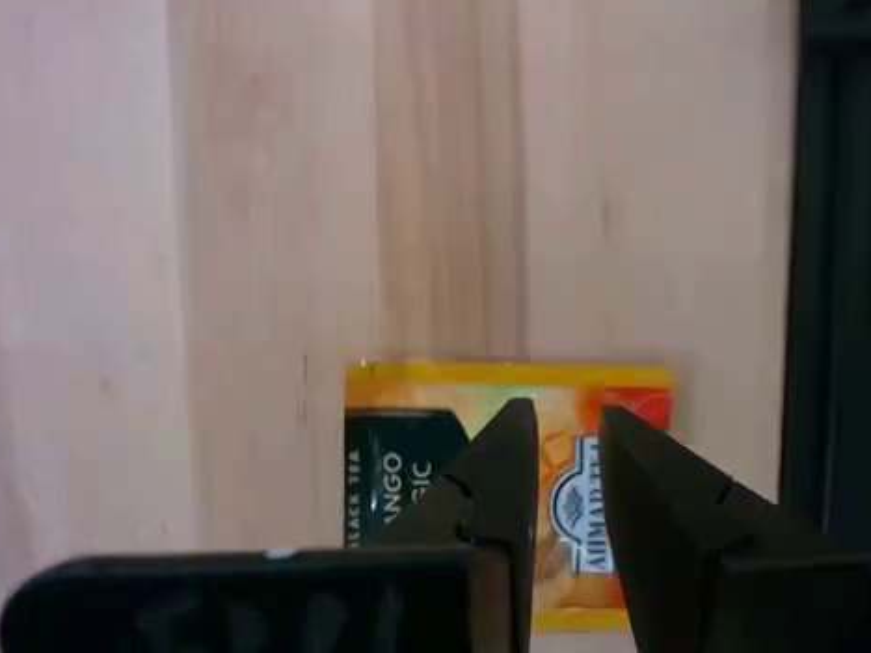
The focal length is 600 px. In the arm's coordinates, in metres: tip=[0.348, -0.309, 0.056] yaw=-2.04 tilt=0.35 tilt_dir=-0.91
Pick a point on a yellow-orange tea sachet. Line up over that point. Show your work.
Yellow-orange tea sachet: pixel (562, 453)
Where the gripper would land: (535, 395)
Error right in the picture ≈ 0.008 m
Error up in the picture ≈ -0.015 m
Picture right, in the arm's axes = (cos(yaw), sin(yaw)) = (cos(-2.04), sin(-2.04)) = (-0.452, -0.892)
Picture up, in the arm's axes = (-sin(yaw), cos(yaw)) = (0.892, -0.452)
Move = error right · picture right + error up · picture up = 0.008 · (-0.452, -0.892) + (-0.015) · (0.892, -0.452) = (-0.017, 0.000) m
Target = tip + move = (0.348, -0.309) + (-0.017, 0.000) = (0.331, -0.309) m
Distance to move = √((-0.017)² + 0.000²) = 0.017 m
Lined up to begin with (within 0.02 m)? 0.017 < 0.02, so yes
